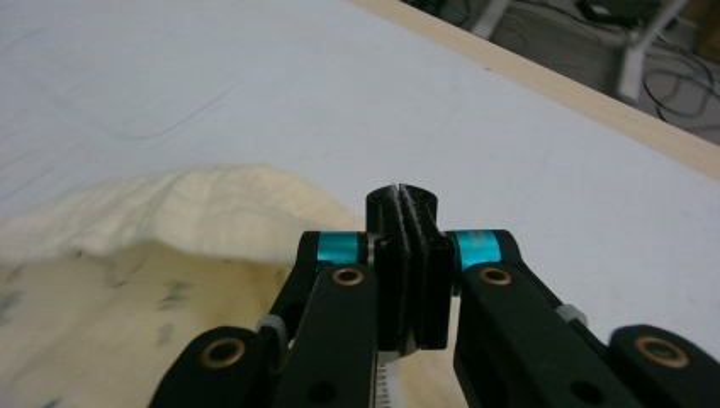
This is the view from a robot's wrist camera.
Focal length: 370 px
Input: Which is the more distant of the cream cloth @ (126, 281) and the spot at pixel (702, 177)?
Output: Depth comparison of the cream cloth @ (126, 281) and the spot at pixel (702, 177): the farther is the spot at pixel (702, 177).
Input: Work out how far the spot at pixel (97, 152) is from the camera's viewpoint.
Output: The spot at pixel (97, 152) has a depth from the camera of 21.1 cm.
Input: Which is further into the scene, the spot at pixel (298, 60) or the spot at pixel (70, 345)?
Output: Between the spot at pixel (298, 60) and the spot at pixel (70, 345), the greater distance from the camera belongs to the spot at pixel (298, 60).
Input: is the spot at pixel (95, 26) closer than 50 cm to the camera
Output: Yes.
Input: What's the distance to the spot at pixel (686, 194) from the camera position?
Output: The estimated depth of the spot at pixel (686, 194) from the camera is 24.8 cm.
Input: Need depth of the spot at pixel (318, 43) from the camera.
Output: In this image, the depth of the spot at pixel (318, 43) is roughly 29.1 cm.
